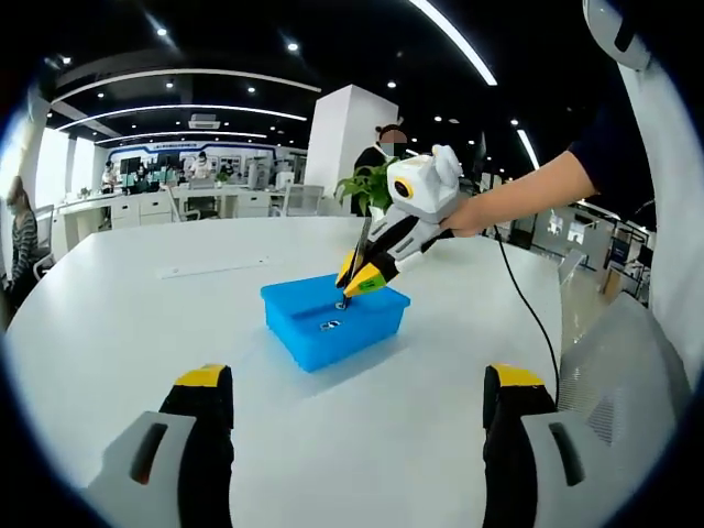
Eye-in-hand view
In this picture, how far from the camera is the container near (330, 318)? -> 32.7cm
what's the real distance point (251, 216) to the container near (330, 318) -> 254.3cm
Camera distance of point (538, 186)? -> 21.3cm
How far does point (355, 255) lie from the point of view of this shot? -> 27.8cm
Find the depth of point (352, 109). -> 285.8cm
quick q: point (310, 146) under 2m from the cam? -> no
